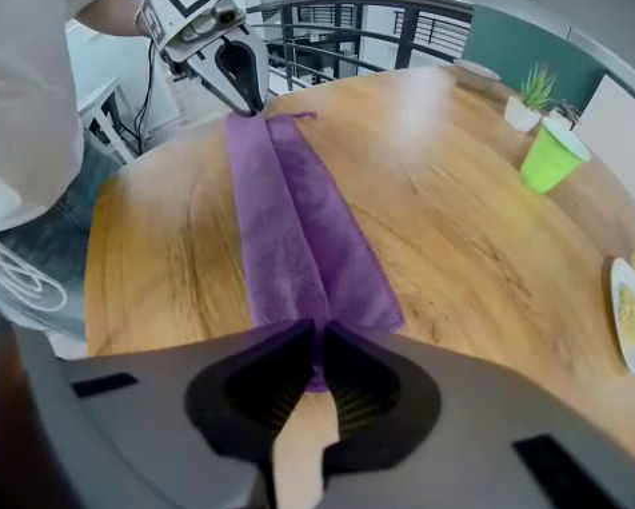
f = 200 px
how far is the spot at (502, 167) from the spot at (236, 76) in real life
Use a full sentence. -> The distance separating the spot at (236, 76) and the spot at (502, 167) is roughly 387mm.
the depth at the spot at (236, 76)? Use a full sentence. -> Seen from the camera, the spot at (236, 76) lies at a depth of 207mm.
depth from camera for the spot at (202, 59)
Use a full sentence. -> Along the camera's viewing axis, the spot at (202, 59) is 144mm out.
